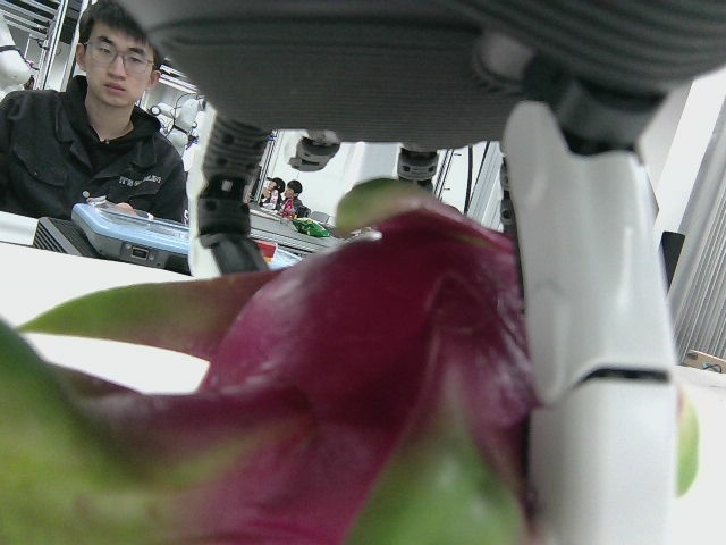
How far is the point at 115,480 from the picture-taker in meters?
0.062

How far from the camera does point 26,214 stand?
1207mm

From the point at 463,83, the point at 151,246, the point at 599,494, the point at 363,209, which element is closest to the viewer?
the point at 599,494

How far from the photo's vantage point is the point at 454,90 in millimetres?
87

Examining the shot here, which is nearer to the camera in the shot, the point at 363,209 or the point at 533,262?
the point at 533,262

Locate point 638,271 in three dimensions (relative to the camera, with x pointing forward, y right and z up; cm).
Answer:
(6.7, 3.5, 0.0)

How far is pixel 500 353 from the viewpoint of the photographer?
87 millimetres

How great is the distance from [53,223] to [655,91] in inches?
29.78

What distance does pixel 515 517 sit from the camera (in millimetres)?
71

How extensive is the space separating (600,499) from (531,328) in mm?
23

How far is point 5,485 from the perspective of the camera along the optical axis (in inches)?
2.30

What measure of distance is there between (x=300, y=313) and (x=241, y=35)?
47 mm

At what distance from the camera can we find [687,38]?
0.061m

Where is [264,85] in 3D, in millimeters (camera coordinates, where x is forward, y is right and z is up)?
(87, -17, 31)

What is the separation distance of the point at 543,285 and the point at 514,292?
0.085ft

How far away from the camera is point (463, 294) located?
0.310 ft

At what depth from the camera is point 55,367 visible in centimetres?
6.7

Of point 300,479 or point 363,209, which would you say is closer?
point 300,479

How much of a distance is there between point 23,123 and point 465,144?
55.48 inches

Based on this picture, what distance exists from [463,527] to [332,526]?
0.018 meters

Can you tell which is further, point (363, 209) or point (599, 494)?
point (363, 209)

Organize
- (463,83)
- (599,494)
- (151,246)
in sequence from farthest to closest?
(151,246)
(463,83)
(599,494)

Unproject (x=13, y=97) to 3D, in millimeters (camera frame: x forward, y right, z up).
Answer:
(1232, -830, 408)
